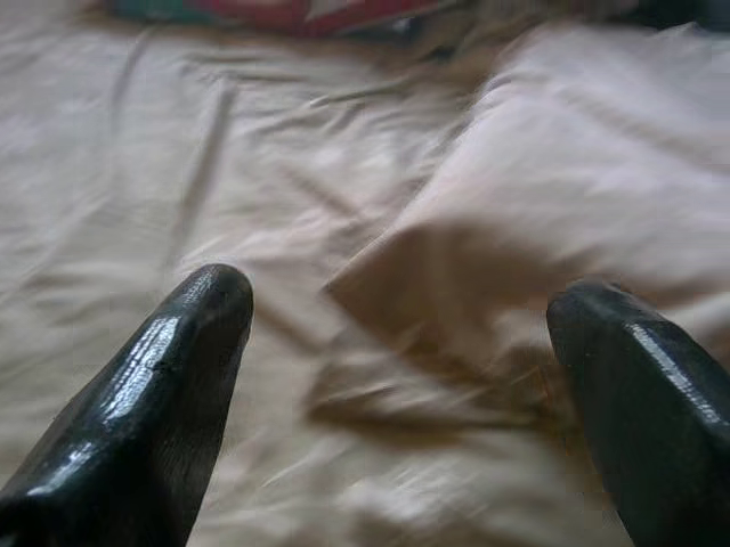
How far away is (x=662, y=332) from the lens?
7.1cm

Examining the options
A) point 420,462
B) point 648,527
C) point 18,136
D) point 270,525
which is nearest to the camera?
point 648,527

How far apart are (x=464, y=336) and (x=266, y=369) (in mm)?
136

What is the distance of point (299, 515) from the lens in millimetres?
245

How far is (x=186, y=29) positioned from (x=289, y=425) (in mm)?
858

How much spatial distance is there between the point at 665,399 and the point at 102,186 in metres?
0.53

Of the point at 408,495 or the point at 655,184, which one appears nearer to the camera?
the point at 408,495

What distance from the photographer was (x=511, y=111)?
44.7 cm

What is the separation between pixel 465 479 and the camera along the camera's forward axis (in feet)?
0.86

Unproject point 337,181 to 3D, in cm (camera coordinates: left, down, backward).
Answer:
(3.2, -10.2, -50.7)

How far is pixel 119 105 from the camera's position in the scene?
2.051 feet

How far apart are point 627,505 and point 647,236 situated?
0.25 metres

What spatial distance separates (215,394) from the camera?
7.9 cm

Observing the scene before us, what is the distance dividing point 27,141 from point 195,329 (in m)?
0.62

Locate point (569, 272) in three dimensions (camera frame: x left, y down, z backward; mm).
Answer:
(-123, -1, -274)

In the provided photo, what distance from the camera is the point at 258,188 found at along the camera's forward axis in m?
0.49

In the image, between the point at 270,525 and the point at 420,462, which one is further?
the point at 420,462

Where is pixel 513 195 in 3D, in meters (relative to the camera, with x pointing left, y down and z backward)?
(-0.103, -0.055, -0.316)

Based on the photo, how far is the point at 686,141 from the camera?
364mm

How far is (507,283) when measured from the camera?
28.7 cm

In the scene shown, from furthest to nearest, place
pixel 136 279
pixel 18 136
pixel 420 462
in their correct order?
pixel 18 136
pixel 136 279
pixel 420 462

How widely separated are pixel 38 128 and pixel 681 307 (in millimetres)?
693

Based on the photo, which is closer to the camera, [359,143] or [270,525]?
[270,525]
